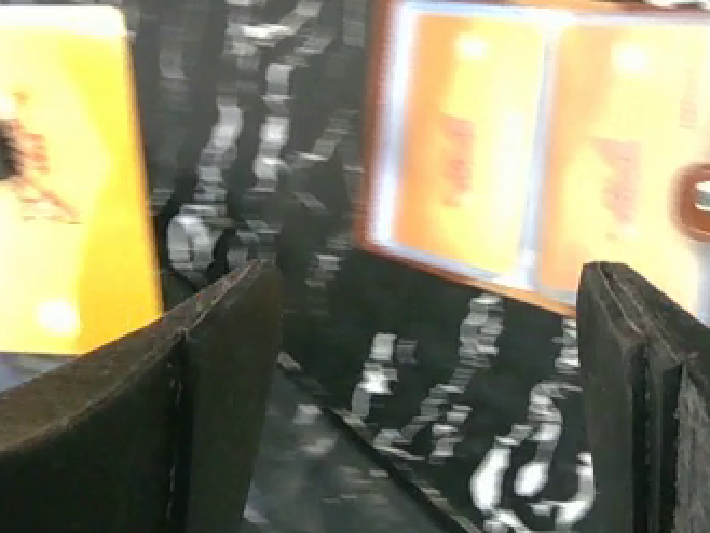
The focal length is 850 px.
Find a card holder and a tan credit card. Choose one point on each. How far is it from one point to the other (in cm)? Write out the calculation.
Card holder: at (551, 134), depth ≈ 28.0 cm
Tan credit card: at (44, 253), depth ≈ 19.8 cm
Difference in the image plane ≈ 13.0 cm
Depth difference = 28.0 - 19.8 = 8.2 cm
Straight-line distance = √(difference in the image plane² + depth difference²) = √(13.0² + 8.2²) = 15.4 cm
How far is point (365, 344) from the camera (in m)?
0.348
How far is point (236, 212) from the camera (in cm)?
39.8
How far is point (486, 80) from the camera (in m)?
0.295
